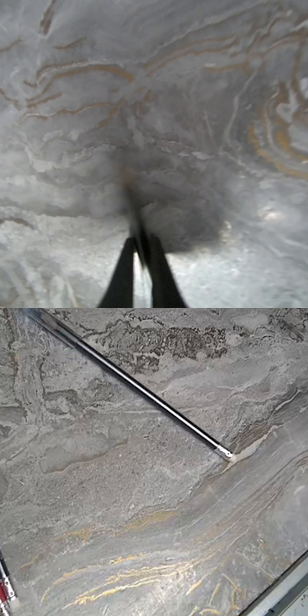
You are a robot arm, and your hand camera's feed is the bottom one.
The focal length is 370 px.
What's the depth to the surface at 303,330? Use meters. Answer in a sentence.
It's 0.388m away.
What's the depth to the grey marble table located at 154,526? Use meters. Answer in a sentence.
It's 0.275m away.
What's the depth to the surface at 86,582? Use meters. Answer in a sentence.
It's 0.243m away.
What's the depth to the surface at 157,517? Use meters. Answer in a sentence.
It's 0.277m away.
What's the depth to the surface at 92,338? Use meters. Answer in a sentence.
It's 0.287m away.
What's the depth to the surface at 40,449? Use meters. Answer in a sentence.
It's 0.250m away.
